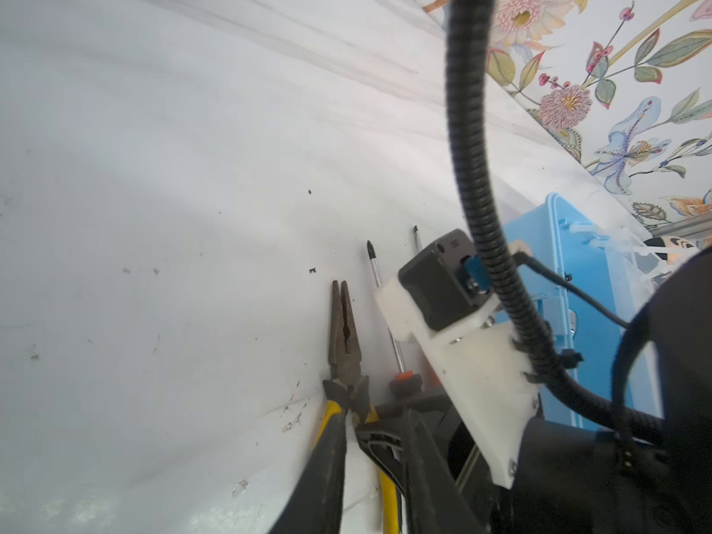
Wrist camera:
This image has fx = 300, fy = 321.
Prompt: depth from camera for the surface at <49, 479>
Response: It's about 5.6 in away.

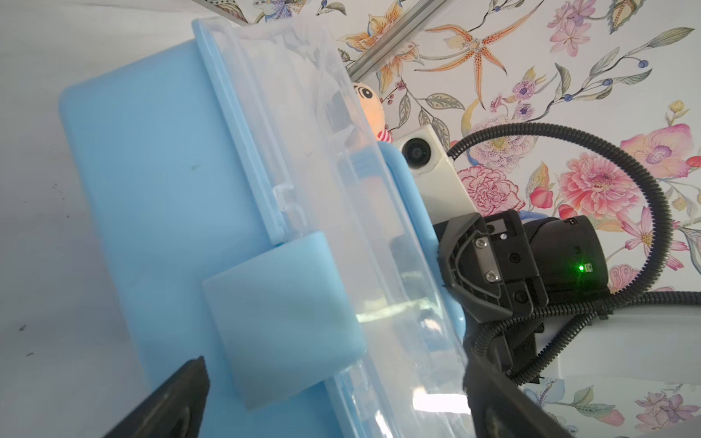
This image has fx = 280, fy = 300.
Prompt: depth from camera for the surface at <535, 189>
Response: It's about 23.7 in away.

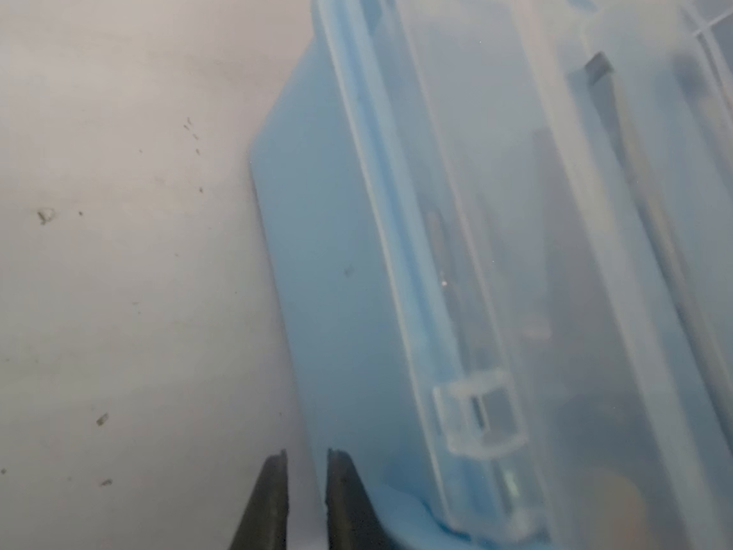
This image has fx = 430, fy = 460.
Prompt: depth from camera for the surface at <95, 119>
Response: It's about 4.4 in away.

